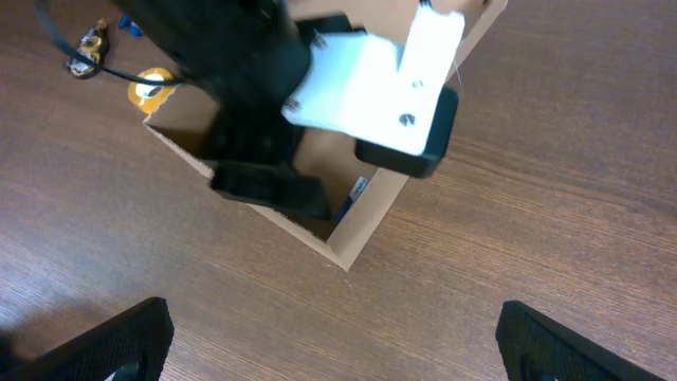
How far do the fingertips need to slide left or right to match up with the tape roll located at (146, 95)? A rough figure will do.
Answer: left 23cm
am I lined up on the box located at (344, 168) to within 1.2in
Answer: no
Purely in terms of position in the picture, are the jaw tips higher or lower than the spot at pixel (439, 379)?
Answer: higher
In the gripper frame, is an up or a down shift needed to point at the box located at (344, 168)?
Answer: down
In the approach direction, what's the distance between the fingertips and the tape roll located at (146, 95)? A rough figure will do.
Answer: 34cm
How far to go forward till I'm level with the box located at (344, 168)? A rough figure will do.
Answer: 25cm
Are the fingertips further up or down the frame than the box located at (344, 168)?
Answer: down
